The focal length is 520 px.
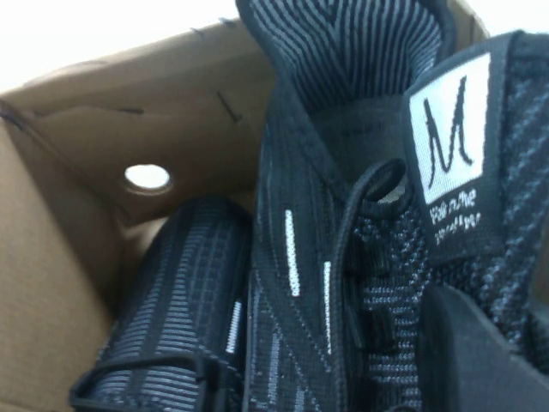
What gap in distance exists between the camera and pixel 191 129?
258mm

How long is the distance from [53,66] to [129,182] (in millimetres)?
84

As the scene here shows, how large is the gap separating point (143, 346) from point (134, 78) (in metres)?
0.11

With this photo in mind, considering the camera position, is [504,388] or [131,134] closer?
[504,388]

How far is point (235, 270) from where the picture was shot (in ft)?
0.79

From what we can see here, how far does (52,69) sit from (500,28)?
0.28 metres

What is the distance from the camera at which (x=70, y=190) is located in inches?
10.73

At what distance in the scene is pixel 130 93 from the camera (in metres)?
0.23

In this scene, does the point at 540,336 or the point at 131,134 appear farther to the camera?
the point at 131,134

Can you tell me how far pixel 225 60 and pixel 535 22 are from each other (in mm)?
236

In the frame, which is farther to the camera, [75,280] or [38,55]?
[38,55]

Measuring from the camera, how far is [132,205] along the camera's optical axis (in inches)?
12.12

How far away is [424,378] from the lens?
0.361ft

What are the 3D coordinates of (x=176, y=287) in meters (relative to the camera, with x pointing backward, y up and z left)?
(-0.235, -0.031, 0.043)

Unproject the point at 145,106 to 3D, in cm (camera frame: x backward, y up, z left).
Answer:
(-24.1, 5.1, 5.8)

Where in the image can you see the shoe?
(377, 257)

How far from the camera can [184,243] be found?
0.25m

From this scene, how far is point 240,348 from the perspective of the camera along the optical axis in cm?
21.8
